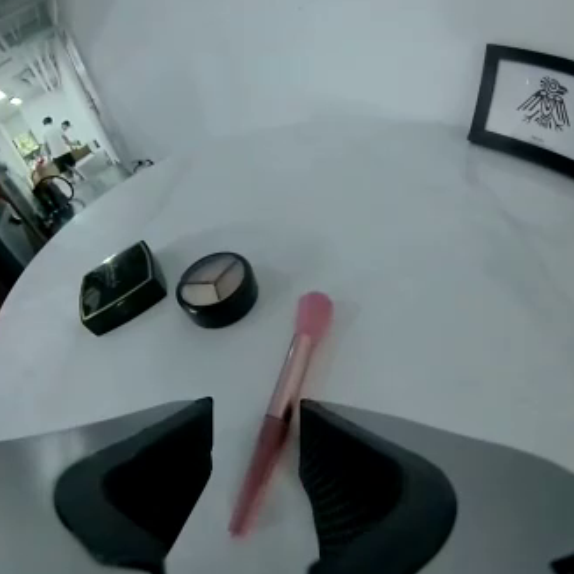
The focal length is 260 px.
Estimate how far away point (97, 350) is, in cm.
16.8
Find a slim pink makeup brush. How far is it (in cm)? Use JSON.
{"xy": [315, 308], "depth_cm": 13.9}
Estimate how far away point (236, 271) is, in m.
0.16
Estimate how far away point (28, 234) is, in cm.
188.2
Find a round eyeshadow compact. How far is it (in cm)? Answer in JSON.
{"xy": [216, 292], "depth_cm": 15.3}
